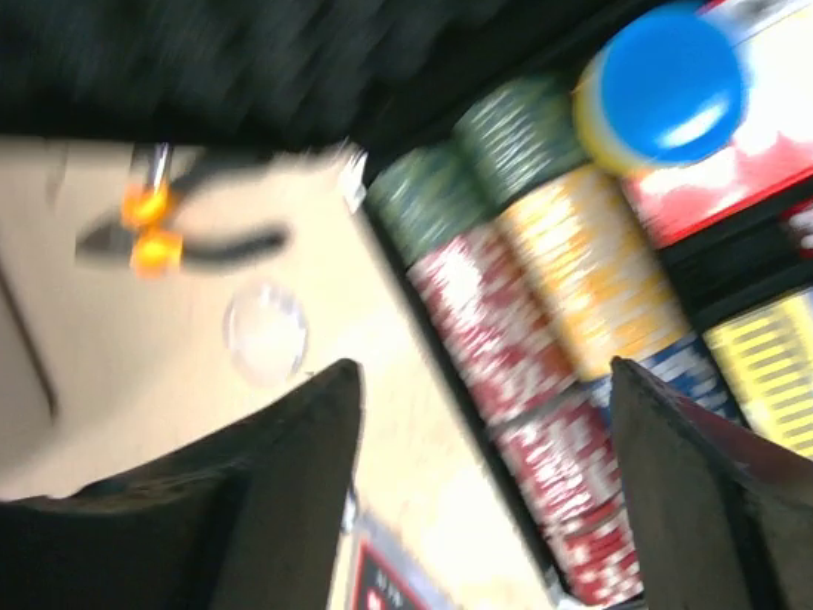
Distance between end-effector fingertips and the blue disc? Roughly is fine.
approximately 12 centimetres

